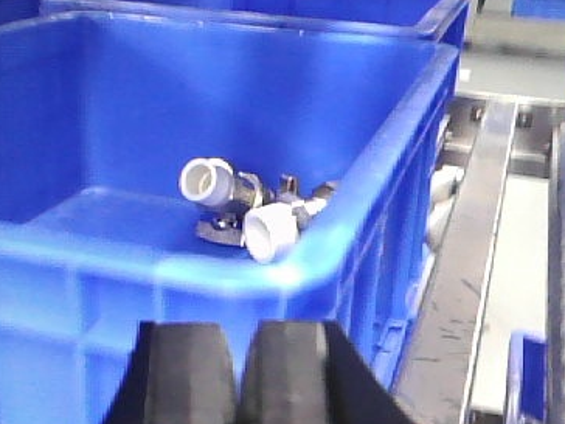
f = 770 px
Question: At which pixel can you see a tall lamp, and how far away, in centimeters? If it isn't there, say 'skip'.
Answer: skip

